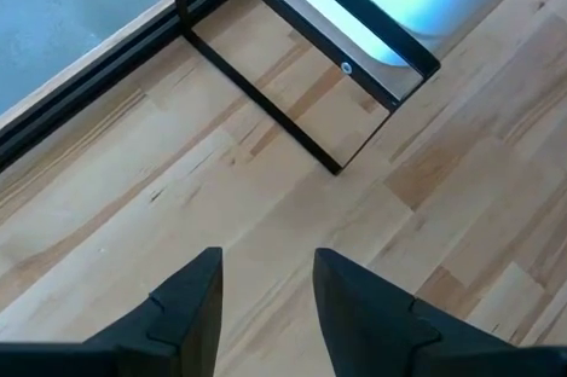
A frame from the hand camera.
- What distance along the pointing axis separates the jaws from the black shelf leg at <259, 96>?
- 28 centimetres
